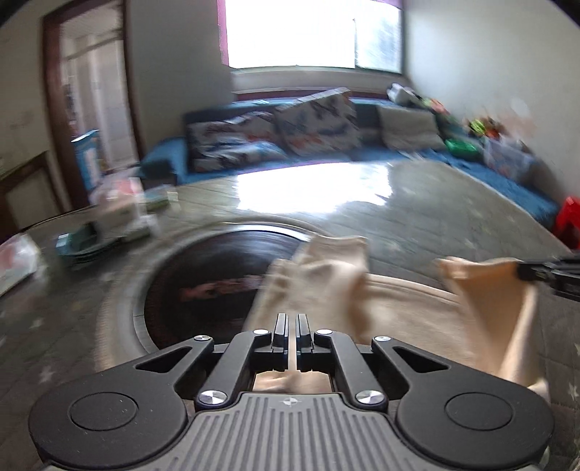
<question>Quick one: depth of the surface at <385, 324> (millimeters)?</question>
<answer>231</answer>
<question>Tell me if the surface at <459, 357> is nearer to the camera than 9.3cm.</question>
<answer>no</answer>
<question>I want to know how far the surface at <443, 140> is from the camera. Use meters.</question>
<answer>2.04</answer>
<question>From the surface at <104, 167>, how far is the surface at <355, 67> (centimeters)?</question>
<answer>363</answer>
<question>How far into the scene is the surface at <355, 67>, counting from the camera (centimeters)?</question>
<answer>244</answer>
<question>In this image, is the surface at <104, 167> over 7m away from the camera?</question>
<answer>no</answer>
